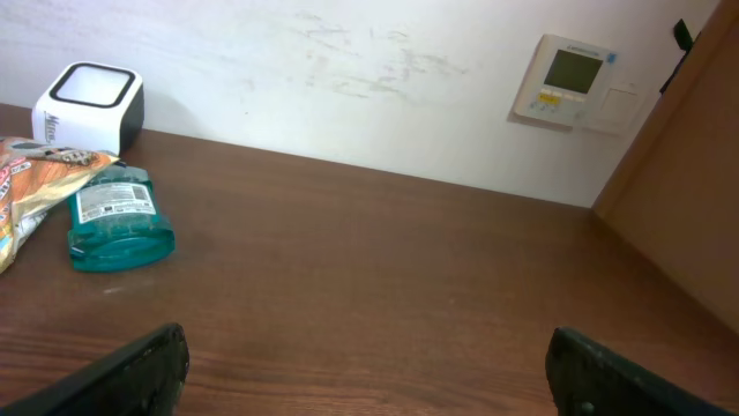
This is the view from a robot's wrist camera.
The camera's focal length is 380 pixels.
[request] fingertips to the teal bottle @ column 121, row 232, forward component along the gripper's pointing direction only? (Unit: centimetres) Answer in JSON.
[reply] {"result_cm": 20}
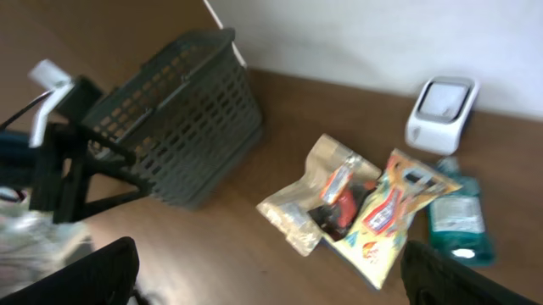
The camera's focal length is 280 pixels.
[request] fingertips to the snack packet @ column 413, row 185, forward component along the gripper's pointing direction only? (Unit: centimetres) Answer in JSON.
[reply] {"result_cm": 30}
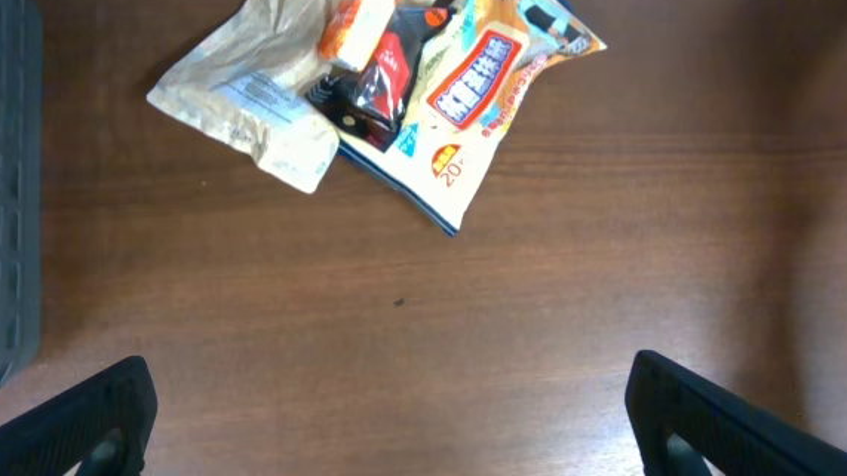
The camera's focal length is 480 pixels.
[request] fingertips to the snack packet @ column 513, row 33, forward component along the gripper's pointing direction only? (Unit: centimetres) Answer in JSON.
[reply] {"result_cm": 34}
